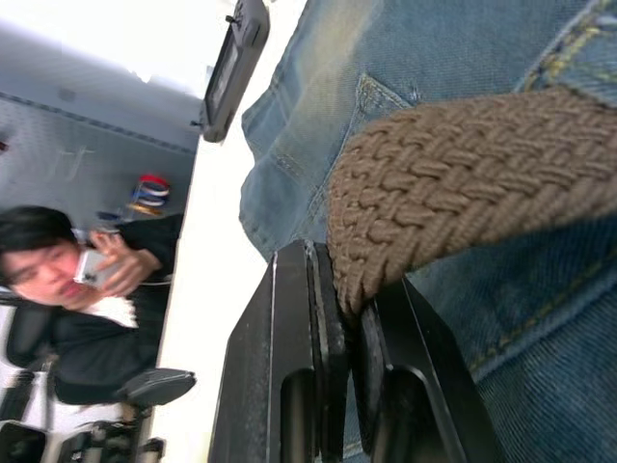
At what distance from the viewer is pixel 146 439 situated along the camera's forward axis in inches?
9.94

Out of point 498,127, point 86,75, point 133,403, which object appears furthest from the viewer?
point 86,75

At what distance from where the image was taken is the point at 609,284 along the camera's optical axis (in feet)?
0.243

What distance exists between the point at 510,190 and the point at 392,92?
0.426ft

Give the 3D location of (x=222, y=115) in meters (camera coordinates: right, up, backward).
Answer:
(-0.144, 0.189, -0.619)

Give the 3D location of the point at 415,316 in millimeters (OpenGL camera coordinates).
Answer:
(18, -15, -64)

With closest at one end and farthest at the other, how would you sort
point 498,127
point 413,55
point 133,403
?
point 498,127 < point 413,55 < point 133,403

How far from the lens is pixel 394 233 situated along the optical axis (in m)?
0.060

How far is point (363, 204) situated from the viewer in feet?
0.221

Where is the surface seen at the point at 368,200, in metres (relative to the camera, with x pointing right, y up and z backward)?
(0.011, 0.005, -0.067)

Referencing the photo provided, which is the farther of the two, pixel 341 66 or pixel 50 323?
pixel 50 323

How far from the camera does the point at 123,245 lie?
0.931 meters

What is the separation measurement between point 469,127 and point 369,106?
0.132 m

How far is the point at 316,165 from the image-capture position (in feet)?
0.777

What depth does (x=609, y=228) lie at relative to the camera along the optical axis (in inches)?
2.86

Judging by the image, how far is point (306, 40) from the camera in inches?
13.07

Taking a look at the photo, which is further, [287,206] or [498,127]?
[287,206]

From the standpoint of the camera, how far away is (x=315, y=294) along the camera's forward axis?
68 mm

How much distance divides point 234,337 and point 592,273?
0.241 ft

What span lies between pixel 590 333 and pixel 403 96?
12.1 cm

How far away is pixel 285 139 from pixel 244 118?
0.639 ft

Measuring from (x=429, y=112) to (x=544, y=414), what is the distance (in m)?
0.069

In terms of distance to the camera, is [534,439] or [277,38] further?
[277,38]
